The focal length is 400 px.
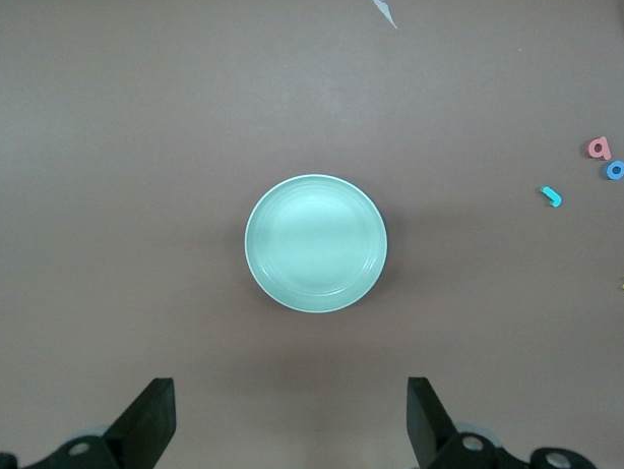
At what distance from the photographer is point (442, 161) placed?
53.6 centimetres

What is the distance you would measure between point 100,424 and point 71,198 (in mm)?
378

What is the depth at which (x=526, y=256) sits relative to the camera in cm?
55.6

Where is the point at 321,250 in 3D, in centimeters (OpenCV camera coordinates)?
(1.4, 2.3, 56.6)

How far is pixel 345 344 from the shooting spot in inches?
23.62

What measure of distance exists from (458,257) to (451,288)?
0.05 m

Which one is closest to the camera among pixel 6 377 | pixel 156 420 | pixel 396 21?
pixel 156 420

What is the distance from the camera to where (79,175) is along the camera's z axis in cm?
56.7

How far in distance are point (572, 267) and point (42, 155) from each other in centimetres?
77.7

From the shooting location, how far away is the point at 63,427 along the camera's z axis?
0.66 metres

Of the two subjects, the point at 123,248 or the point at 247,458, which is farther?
the point at 247,458

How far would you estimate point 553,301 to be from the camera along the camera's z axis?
568mm

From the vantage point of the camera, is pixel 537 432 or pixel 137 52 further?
pixel 537 432

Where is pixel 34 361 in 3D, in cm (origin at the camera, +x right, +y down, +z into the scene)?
(-45.0, 20.6, 63.6)

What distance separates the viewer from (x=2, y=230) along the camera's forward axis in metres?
0.59

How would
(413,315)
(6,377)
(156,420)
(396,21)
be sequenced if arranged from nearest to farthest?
(156,420)
(396,21)
(413,315)
(6,377)

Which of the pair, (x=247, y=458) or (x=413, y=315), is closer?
(x=413, y=315)

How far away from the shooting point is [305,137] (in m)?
0.54

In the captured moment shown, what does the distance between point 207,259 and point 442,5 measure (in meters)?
0.47

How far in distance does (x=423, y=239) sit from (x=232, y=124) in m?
0.31

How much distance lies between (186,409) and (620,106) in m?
0.77

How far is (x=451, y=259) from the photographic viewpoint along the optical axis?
22.19 inches

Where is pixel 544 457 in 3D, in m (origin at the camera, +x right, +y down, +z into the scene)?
(0.058, 0.056, 0.096)
